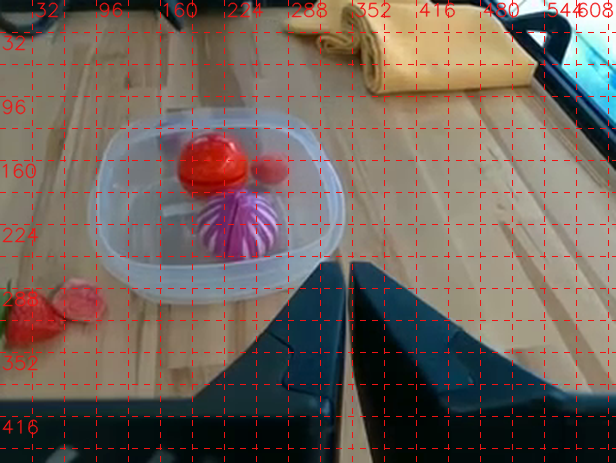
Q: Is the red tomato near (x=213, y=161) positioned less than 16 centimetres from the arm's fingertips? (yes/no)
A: no
